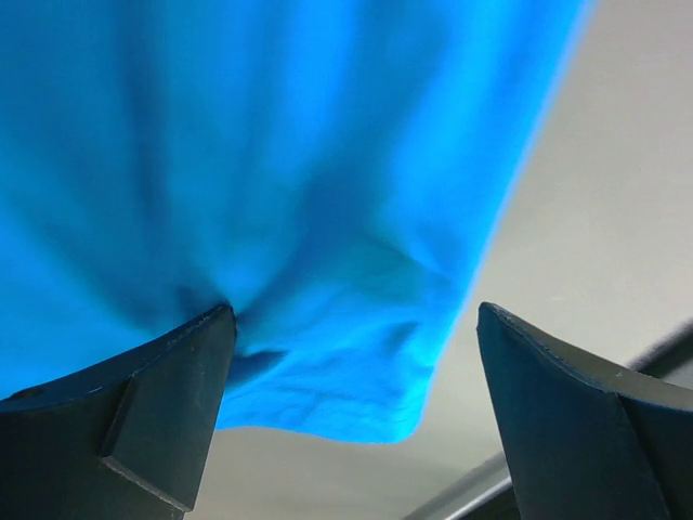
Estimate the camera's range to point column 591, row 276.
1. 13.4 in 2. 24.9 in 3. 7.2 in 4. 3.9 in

3. 7.2 in

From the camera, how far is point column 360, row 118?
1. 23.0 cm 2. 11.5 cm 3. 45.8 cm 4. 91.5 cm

2. 11.5 cm

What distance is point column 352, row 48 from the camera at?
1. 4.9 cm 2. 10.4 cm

2. 10.4 cm

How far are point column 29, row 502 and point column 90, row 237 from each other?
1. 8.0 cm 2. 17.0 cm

1. 8.0 cm

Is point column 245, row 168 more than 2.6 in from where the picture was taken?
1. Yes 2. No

1. Yes

